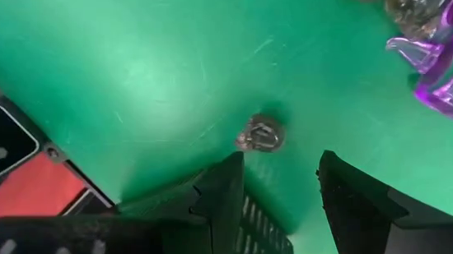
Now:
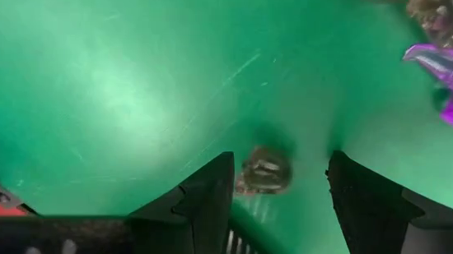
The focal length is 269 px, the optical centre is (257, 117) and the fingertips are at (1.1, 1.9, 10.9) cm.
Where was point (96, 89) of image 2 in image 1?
[139, 62]
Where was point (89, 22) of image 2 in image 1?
[140, 8]
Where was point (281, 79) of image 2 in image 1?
[287, 60]
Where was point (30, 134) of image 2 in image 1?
[82, 98]
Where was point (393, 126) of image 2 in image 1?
[375, 103]
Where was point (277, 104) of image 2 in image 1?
[282, 81]
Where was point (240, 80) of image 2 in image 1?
[255, 60]
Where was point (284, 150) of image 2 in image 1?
[284, 119]
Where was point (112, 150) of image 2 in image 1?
[147, 115]
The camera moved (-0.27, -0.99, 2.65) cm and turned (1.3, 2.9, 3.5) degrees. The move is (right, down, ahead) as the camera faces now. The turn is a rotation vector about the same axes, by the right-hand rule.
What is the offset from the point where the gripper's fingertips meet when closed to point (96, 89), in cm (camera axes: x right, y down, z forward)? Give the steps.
Same point in image 1: (139, 62)
Lens distortion: small
Without the rotation = (139, 62) rotated by (-1.3, -2.9, -3.5) degrees = (120, 75)
Shift in x = 120 - 96 = 24 px
Pixels from centre = 120 - 257 = -137 px
Depth = (focal length * move right - pixels from centre * move ahead) / shift = (269 * (-0.27) - (-137) * 2.65) / 24 = (-72.63 - (-363.05)) / 24 = 290.42 / 24 = 12.1 cm
Right of the camera = (x - centre x) * depth / focal length = (96 - 257) * 12.1 / 269 = -7.2 cm
Down from the camera = (y - centre y) * depth / focal length = (89 - 117) * 12.1 / 269 = -1.3 cm
From the fingertips = (right, down, depth) - fingertips = (-7.2, -1.3, 12.1) - (1.1, 1.9, 10.9) = (-8.3, -3.2, 1.2) cm
Between the fingers? no
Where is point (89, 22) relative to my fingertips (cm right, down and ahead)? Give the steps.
Same point in image 1: (140, 8)
Lens distortion: small
Without the rotation = (140, 8) rotated by (-1.3, -2.9, -3.5) degrees = (118, 20)
Shift in x = 118 - 89 = 29 px
Pixels from centre = 118 - 257 = -139 px
Depth = (focal length * move right - pixels from centre * move ahead) / shift = (269 * (-0.27) - (-139) * 2.65) / 29 = (-72.63 - (-368.35)) / 29 = 295.72 / 29 = 10.2 cm
Right of the camera: about -6.5 cm
Down from the camera: about -3.7 cm
From the fingertips = (right, down, depth) - fingertips = (-6.5, -3.7, 10.2) - (1.1, 1.9, 10.9) = (-7.6, -5.6, -0.7) cm
Between the fingers? no
